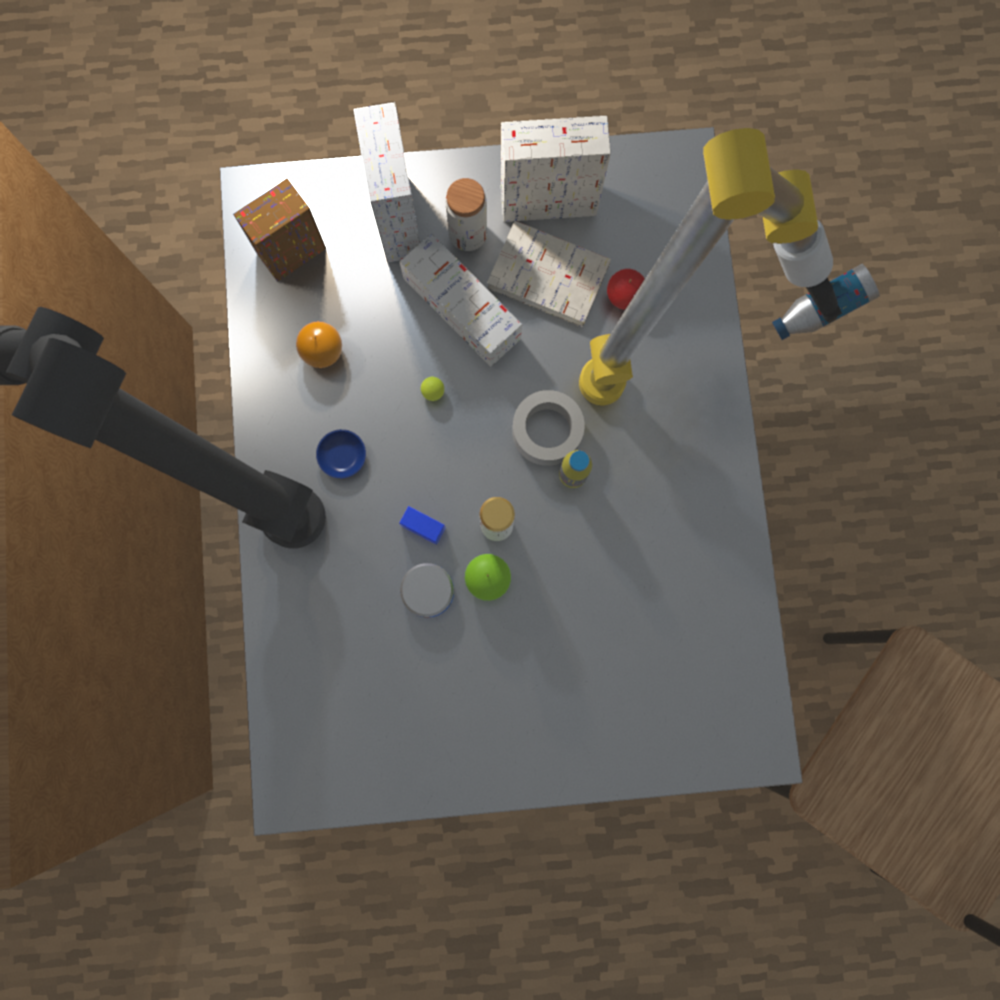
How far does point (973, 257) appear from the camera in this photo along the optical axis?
250.6cm

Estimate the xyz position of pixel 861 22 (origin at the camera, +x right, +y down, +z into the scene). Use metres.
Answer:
(0.972, -1.284, 2.607)

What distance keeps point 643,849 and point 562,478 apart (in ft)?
3.711

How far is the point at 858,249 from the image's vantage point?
8.227ft

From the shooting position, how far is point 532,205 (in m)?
1.615

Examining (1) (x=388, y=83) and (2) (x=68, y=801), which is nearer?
(2) (x=68, y=801)

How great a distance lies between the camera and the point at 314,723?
5.044ft

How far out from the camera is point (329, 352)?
61.89 inches

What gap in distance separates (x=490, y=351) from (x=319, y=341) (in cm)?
27.6

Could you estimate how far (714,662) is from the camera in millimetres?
1556

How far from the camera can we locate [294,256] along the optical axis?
1610mm

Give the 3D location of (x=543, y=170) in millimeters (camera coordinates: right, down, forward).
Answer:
(67, -509, 1499)

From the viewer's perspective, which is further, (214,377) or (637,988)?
(214,377)

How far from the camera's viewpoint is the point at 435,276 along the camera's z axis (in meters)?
1.575

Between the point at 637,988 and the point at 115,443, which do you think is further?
the point at 637,988

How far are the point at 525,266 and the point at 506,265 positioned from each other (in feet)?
0.105

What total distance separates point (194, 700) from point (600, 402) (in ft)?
4.010
